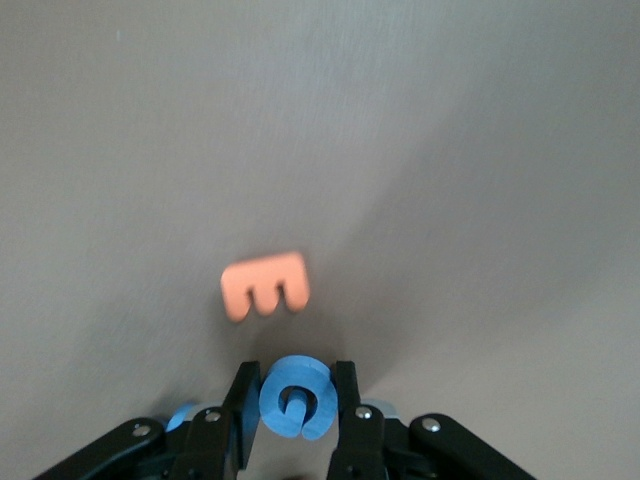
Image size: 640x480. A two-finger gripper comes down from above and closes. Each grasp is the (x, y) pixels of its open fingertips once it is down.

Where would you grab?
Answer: [[257, 228], [275, 334]]

